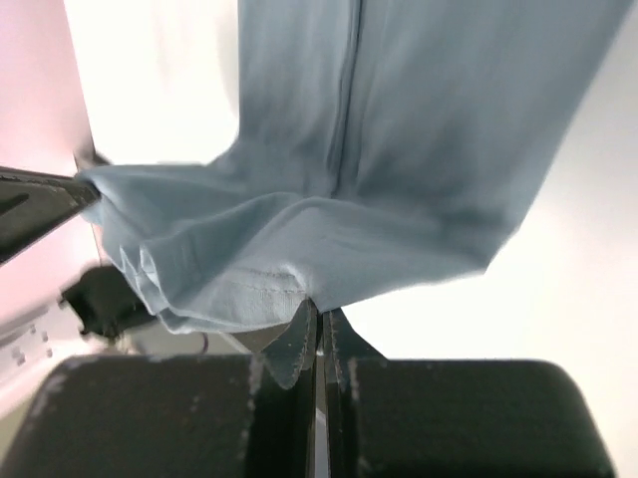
### How far back from the lens is the surface at 290,71 in cm?
30.2 centimetres from the camera.

### I'd like the distance from the camera to the surface at 205,34. [cm]
34.6 centimetres.

### Between the surface at 497,307 and the surface at 492,168, how far is it in cm?
11.2 centimetres

### What is the true 3D distance from the surface at 550,148 to the surface at 80,163 in cm?
Around 72.1 centimetres, point to point.

### Compute the depth of the surface at 492,168 in camera coordinates. [cm]
The surface at 492,168 sits about 23.8 centimetres away.

### Seen from the camera, which is farther off, the surface at 368,70 or the surface at 550,148?
It's the surface at 368,70.

### Where along the depth axis is the surface at 80,163, counting from the camera in cm?
Approximately 67.4 centimetres.

